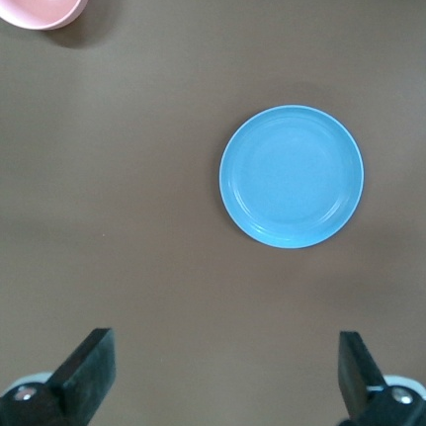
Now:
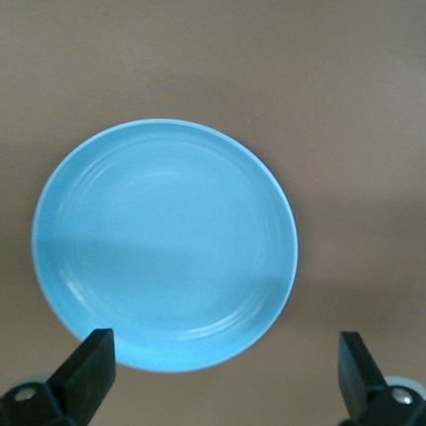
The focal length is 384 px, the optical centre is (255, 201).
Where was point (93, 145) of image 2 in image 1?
[256, 118]
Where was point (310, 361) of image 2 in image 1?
[364, 249]
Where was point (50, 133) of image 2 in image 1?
[229, 111]
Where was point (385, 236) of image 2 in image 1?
[410, 176]
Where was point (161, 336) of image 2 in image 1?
[281, 229]
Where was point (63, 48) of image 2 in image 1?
[241, 66]
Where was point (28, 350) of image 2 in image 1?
[202, 236]
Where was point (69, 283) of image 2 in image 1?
[235, 193]
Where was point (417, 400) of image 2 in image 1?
on the gripper
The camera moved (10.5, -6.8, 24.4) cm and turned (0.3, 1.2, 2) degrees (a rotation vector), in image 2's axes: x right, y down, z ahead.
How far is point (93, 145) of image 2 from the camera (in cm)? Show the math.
Match in image 1: (256, 118)
Lens distortion: small
Without the rotation = (256, 118) rotated by (-0.3, -1.2, -2) degrees = (245, 120)
Parallax in x = 245 - 93 = 152 px
Pixels from centre = 245 - 255 = -10 px
Depth = (focal length * move right - pixels from centre * move ahead) / parallax = (384 * 10.5 - (-10) * 24.4) / 152 = (4032 - (-244)) / 152 = 4276 / 152 = 28.1 cm
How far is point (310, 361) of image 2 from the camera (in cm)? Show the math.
Match in image 1: (364, 249)
Lens distortion: small
Without the rotation = (364, 249) rotated by (-0.3, -1.2, -2) degrees = (357, 247)
Parallax in y = 247 - 361 = -114 px
Pixels from centre = 247 - 201 = 46 px
Depth = (focal length * move down - pixels from centre * move ahead) / parallax = (384 * (-6.8) - 46 * 24.4) / (-114) = (-2611.2 - 1122.4) / (-114) = -3733.6 / (-114) = 32.8 cm
